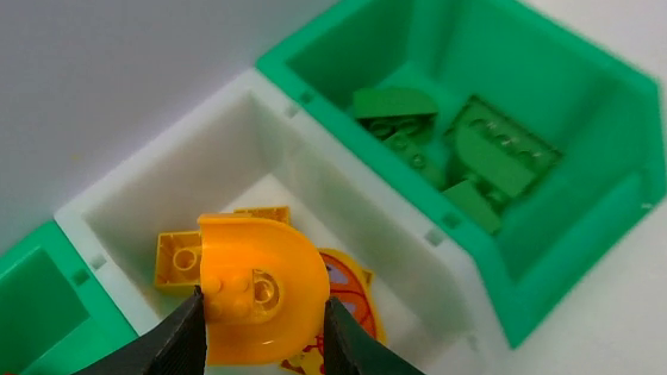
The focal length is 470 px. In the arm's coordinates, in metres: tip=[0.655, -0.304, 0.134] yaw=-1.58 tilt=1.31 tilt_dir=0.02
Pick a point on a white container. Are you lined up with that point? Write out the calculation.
White container: at (262, 100)
Spot straight below the gripper: (265, 303)
Gap right in the picture ≈ -0.010 m
Gap up in the picture ≈ 0.113 m
Picture right, in the arm's axes = (cos(yaw), sin(yaw)) = (cos(-1.58), sin(-1.58)) = (-0.009, -1.000)
Picture up, in the arm's axes = (-sin(yaw), cos(yaw)) = (1.000, -0.009)
Move = gap right × picture right + gap up × picture up = -0.010 × (-0.009, -1.000) + 0.113 × (1.000, -0.009) = (0.113, 0.009) m
New position = tip + move = (0.655, -0.304) + (0.113, 0.009) = (0.768, -0.295) m
Length of the move = √(0.113² + 0.009²) = 0.113 m
Lined up (within 0.02 m)? 0.113 ≥ 0.02, so no
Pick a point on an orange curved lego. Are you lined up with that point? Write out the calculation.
Orange curved lego: at (260, 288)
Spot straight below the gripper: (265, 303)
Gap right in the picture ≈ -0.001 m
Gap up in the picture ≈ 0.004 m
Picture right, in the arm's axes = (cos(yaw), sin(yaw)) = (cos(-1.58), sin(-1.58)) = (-0.009, -1.000)
Picture up, in the arm's axes = (-sin(yaw), cos(yaw)) = (1.000, -0.009)
Move = gap right × picture right + gap up × picture up = -0.001 × (-0.009, -1.000) + 0.004 × (1.000, -0.009) = (0.004, 0.001) m
New position = tip + move = (0.655, -0.304) + (0.004, 0.001) = (0.659, -0.303) m
Length of the move = √(0.004² + 0.001²) = 0.004 m
Lined up (within 0.02 m)? 0.004 < 0.02, so yes
